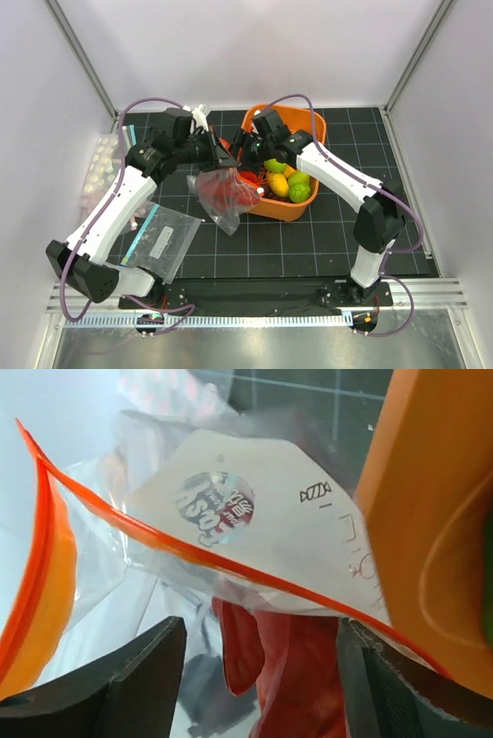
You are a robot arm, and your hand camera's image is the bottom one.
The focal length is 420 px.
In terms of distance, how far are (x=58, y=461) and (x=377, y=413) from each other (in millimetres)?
465

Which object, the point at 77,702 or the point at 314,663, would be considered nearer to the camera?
the point at 77,702

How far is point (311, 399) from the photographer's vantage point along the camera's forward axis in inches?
14.36

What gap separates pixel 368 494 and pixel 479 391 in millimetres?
54

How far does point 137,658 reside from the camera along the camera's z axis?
0.334 feet

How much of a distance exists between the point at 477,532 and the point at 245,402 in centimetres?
29.4

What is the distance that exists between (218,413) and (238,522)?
0.344 metres

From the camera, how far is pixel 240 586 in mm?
143

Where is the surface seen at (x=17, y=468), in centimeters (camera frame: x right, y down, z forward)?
(-30.5, -11.3, 58.3)

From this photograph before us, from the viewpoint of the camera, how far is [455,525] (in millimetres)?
193

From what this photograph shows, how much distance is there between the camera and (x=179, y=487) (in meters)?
0.150

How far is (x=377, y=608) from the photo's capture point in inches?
5.44

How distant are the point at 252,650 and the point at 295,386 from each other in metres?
0.280

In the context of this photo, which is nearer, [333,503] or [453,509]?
[333,503]

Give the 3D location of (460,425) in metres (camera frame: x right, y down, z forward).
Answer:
(0.076, -0.046, 0.149)

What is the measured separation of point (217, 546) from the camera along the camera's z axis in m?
0.142

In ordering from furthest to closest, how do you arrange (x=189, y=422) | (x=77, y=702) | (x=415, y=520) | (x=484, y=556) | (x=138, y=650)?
(x=189, y=422)
(x=484, y=556)
(x=415, y=520)
(x=138, y=650)
(x=77, y=702)

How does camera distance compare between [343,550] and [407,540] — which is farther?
[407,540]

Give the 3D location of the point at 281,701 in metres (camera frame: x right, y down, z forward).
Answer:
(0.012, 0.053, 0.147)

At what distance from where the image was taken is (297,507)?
146 mm

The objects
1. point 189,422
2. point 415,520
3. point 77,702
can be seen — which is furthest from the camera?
point 189,422

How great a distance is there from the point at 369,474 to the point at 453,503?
2.82 inches

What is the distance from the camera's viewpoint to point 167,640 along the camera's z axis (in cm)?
12.3
